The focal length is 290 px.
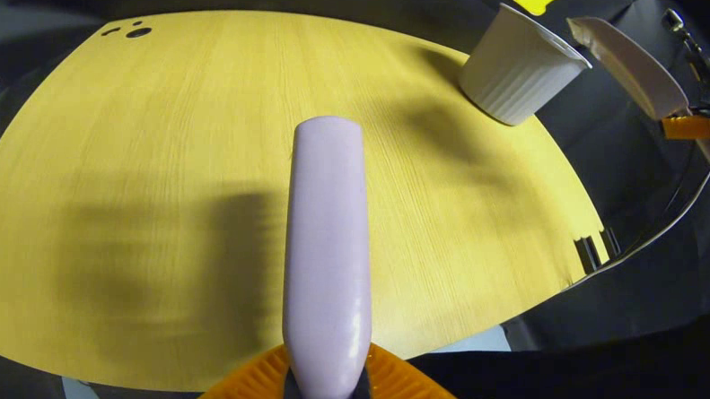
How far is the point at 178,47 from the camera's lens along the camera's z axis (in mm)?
305

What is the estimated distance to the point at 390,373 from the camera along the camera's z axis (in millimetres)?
99

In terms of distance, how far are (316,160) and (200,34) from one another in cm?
41.4

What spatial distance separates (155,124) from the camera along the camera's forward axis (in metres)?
0.235

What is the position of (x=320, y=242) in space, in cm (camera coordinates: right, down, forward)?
(-1.3, 1.9, 11.1)

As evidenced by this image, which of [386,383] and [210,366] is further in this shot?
[210,366]

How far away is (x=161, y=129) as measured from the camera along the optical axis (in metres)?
0.234

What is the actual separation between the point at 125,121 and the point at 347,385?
1.076 ft

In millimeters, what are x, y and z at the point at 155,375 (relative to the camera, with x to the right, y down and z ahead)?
(-138, 141, 129)

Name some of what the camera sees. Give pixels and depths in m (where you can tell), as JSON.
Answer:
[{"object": "bin", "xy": [521, 70]}, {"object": "yellow table", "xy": [153, 200]}, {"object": "small broom", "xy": [328, 245], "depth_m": 0.110}, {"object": "dustpan", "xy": [634, 70]}]

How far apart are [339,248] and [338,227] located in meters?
0.010

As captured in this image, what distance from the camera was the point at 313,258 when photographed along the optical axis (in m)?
0.107

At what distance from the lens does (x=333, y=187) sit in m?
0.123

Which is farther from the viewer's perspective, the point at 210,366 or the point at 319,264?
the point at 210,366

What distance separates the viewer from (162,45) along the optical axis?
29.9 cm

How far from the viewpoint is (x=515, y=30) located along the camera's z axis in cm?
37.7

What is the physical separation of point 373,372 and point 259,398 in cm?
4.9
